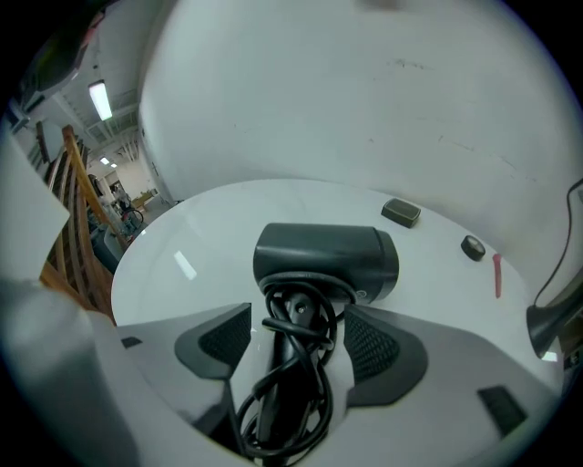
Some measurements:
range to the hair dryer at (325, 260): 11.3 centimetres
closest to lens, the spot at pixel (307, 228) or the white desk at (210, 238): The spot at pixel (307, 228)
the hair dryer at (325, 260)–the white desk at (210, 238) distance: 26.9 centimetres
the spot at pixel (209, 136) depth from viewpoint: 51.8 centimetres
camera-nearest of the spot at pixel (230, 252) and the spot at pixel (330, 214): The spot at pixel (230, 252)
the spot at pixel (262, 307) or the spot at pixel (226, 352) farther away: The spot at pixel (262, 307)
the spot at pixel (351, 204) camera distance: 32.5 centimetres
estimated 3D distance, the spot at pixel (330, 214) to the spot at pixel (226, 352): 29.3 centimetres
